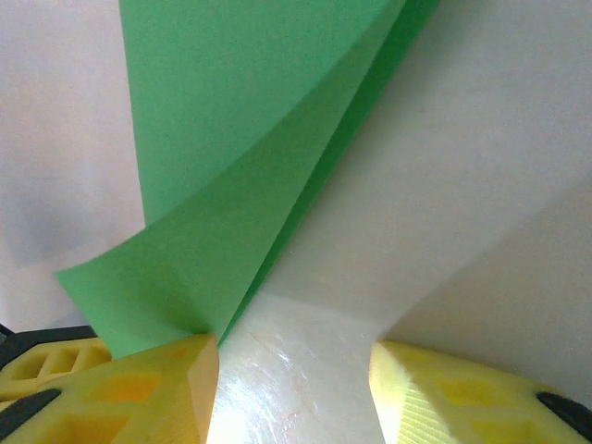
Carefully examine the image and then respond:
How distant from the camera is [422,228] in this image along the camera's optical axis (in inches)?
2.89

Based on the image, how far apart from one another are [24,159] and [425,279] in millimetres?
179

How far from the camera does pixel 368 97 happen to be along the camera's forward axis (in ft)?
0.230

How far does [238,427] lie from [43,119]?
0.470 feet

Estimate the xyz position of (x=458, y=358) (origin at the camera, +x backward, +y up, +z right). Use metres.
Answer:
(-0.077, -0.029, 0.035)

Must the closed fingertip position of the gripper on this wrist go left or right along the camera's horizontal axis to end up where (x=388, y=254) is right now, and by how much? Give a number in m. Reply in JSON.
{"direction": "right", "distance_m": 0.019}

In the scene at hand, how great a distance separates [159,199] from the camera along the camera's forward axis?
0.386 ft

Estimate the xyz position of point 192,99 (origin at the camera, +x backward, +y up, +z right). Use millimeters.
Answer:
(-95, 32, -27)

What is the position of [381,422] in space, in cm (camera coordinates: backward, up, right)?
(-9.0, -5.0, 2.2)

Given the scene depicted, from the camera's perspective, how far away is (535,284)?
0.214 feet

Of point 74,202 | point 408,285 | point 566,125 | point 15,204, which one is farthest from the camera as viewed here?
point 15,204

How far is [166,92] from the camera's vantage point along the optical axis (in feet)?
0.327

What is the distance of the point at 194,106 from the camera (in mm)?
96

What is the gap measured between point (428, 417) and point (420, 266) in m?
0.028

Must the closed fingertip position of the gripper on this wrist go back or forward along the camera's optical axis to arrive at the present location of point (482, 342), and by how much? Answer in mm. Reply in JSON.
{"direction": "back", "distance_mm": 19}

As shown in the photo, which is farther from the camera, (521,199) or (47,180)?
(47,180)

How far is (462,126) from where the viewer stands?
6.3 cm

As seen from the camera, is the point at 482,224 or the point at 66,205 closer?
the point at 482,224

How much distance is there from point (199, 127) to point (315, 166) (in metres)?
0.037

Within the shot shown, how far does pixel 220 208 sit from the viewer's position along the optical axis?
9.6cm

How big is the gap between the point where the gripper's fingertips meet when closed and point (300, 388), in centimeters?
2.5

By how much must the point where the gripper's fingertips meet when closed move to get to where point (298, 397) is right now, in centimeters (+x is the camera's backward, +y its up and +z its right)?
(-2.0, -2.1, 0.0)

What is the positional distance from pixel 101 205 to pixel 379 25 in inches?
4.78

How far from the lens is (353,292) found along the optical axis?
0.088 meters

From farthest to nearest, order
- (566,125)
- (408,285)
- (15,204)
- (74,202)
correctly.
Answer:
(15,204) → (74,202) → (408,285) → (566,125)
